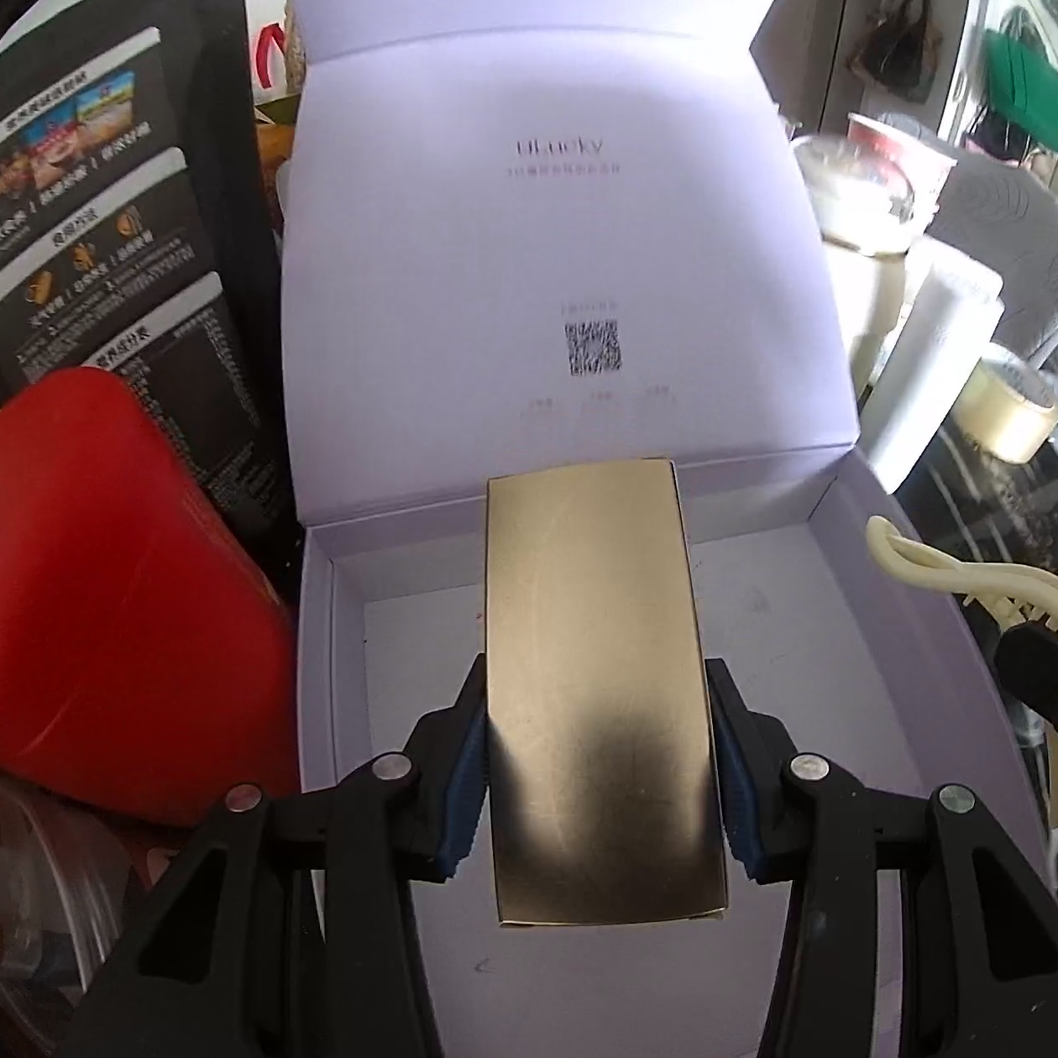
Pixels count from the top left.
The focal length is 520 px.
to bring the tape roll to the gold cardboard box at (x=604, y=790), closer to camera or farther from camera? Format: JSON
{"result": "closer"}
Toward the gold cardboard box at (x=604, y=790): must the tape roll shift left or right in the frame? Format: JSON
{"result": "left"}
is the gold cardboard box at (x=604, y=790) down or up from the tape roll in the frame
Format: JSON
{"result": "down"}
